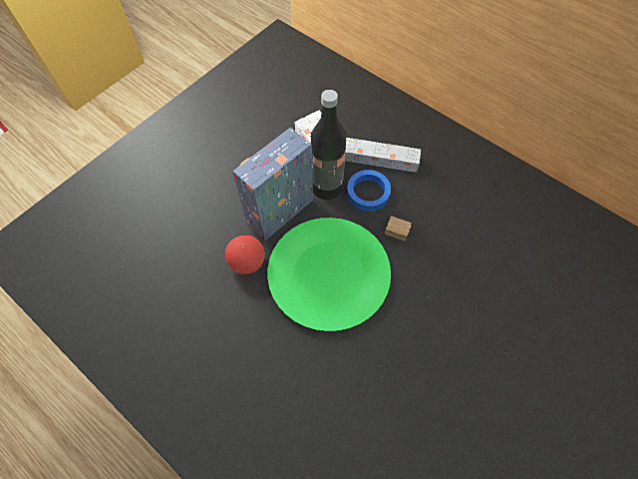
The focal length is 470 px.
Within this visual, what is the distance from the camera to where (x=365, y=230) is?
107.5 cm

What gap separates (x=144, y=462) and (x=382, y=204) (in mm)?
1069

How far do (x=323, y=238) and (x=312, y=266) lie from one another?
7.5 cm

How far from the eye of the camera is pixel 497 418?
904 millimetres

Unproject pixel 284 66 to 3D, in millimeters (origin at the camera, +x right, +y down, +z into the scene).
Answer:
(-98, -490, 1342)

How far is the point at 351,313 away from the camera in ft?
3.244

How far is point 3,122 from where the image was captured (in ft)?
6.760

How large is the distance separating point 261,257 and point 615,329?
2.473ft

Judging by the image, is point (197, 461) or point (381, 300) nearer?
point (197, 461)

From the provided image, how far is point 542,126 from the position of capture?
3.830 ft

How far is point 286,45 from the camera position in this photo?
4.535 ft

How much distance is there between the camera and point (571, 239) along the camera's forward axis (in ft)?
3.558

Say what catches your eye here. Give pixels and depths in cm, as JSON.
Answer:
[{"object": "box", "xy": [275, 183], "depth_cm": 94.2}, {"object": "bottle", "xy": [328, 150], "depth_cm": 96.9}, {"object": "block", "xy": [398, 229], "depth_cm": 106.8}, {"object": "plate", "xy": [329, 273], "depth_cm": 104.0}]

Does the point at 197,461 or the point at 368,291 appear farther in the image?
the point at 368,291

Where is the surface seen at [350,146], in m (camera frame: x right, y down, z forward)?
(0.077, -0.229, 1.164)

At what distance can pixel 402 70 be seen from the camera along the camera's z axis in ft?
4.423

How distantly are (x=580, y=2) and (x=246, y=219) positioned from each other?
2.627 ft

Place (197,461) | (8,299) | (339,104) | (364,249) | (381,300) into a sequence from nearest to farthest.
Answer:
(197,461)
(381,300)
(364,249)
(339,104)
(8,299)
